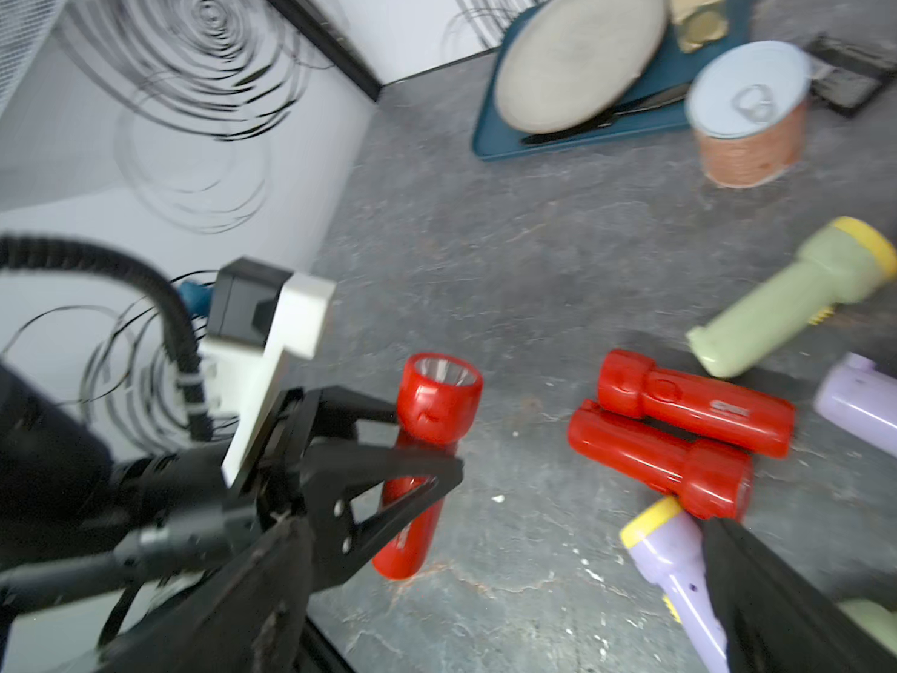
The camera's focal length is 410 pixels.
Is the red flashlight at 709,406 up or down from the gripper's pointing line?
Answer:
Move the gripper down.
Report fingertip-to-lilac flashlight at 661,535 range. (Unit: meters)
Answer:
Around 0.197 meters, I'd say.
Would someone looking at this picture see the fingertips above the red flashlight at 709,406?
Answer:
No.
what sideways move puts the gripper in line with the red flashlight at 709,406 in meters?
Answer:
0.127 meters to the right, more or less.
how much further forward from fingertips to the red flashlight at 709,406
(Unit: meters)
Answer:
About 0.145 meters along the axis.
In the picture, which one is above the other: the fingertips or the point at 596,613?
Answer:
The fingertips appear above the point at 596,613 in the picture.
